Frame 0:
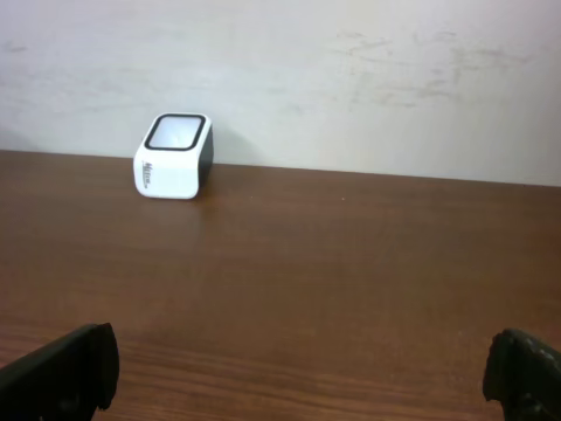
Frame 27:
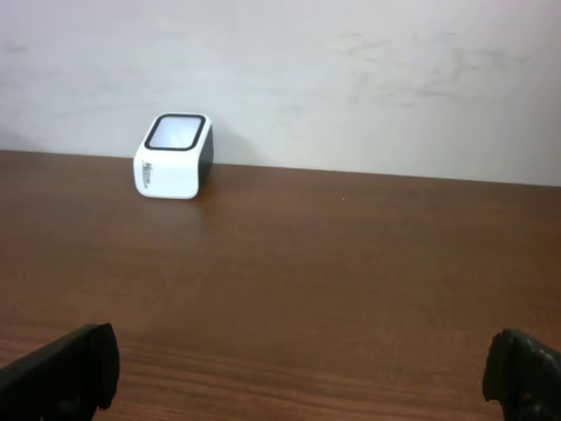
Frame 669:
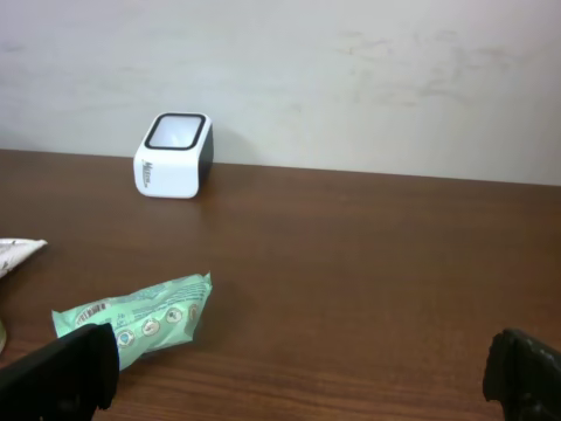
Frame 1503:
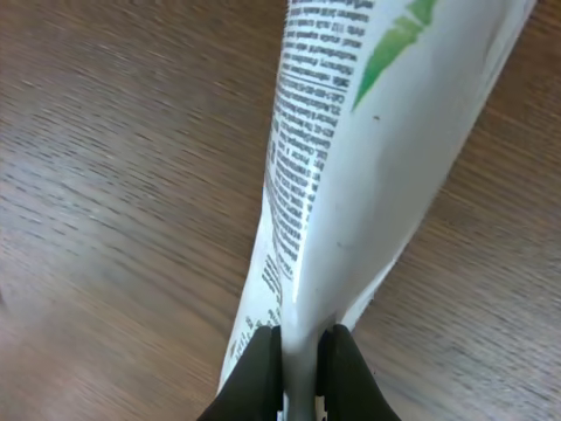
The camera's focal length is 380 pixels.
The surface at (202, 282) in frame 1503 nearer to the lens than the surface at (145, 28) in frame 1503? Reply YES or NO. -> NO
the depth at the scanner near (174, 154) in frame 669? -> 51.6 centimetres
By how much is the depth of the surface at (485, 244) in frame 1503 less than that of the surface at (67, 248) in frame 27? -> 32.2 centimetres
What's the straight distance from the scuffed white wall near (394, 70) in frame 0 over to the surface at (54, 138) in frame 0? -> 58.8 centimetres
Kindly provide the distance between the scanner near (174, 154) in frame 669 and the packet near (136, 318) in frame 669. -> 27.9 centimetres
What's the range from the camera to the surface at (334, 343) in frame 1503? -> 7.9 centimetres
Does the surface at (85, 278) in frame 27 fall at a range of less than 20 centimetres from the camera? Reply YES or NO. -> NO
